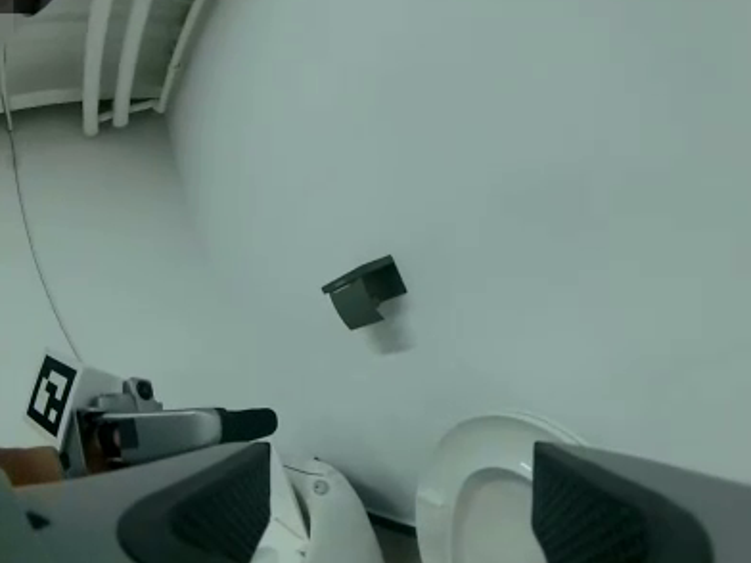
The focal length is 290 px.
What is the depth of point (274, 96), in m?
0.729
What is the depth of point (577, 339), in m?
0.487
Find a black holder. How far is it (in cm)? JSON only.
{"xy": [364, 290], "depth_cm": 62.8}
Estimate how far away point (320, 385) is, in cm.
104.5
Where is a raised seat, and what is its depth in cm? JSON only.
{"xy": [483, 529], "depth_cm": 37.3}
